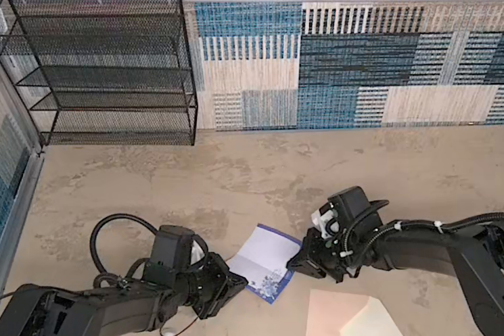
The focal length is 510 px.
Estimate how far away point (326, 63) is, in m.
1.125
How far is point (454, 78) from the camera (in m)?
1.159
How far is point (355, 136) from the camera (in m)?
1.232
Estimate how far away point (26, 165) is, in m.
1.231
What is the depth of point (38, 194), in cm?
113.4
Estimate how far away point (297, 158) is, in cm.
118.1
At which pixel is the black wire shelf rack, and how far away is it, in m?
(93, 66), 1.116 m
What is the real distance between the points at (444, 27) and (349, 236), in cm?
52.9
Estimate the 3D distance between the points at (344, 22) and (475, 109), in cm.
41.6
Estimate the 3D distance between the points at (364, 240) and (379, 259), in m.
0.039
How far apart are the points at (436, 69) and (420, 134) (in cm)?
15.8
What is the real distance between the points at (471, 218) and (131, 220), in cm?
57.1
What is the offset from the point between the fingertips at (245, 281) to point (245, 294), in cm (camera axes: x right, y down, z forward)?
-0.1, 2.1, -1.1
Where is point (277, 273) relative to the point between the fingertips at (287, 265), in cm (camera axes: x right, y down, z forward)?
-2.1, 1.5, -0.6
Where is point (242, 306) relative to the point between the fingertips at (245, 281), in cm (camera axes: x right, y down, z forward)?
-0.7, 4.8, 0.8
